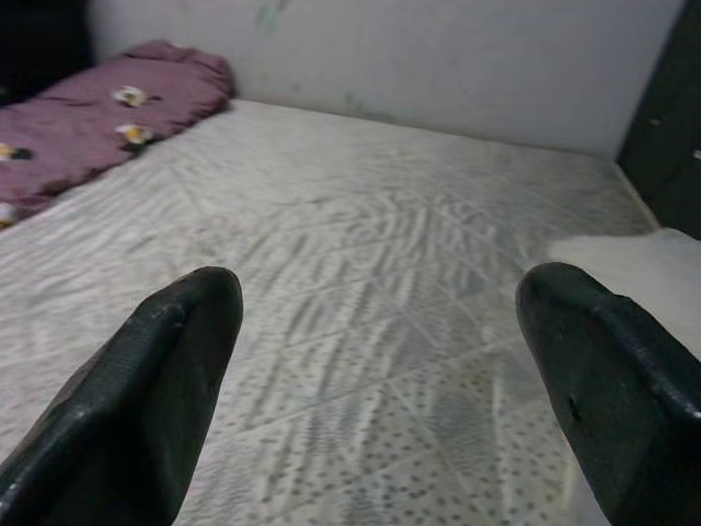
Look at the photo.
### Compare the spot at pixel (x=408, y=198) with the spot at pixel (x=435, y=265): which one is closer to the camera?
Looking at the spot at pixel (x=408, y=198) and the spot at pixel (x=435, y=265), what sits nearer the lens is the spot at pixel (x=435, y=265).

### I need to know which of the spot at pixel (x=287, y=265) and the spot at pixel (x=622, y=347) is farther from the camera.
Of the spot at pixel (x=287, y=265) and the spot at pixel (x=622, y=347), the more remote from the camera is the spot at pixel (x=287, y=265).

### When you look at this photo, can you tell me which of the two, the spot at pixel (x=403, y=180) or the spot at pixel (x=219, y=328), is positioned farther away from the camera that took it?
From the camera's viewpoint, the farther of the spot at pixel (x=403, y=180) and the spot at pixel (x=219, y=328) is the spot at pixel (x=403, y=180).

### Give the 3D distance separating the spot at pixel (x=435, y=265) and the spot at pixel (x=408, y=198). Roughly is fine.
From the spot at pixel (x=435, y=265) to the spot at pixel (x=408, y=198) it is 26 centimeters.

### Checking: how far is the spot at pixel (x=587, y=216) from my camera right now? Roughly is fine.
The spot at pixel (x=587, y=216) sits 98 centimeters from the camera.

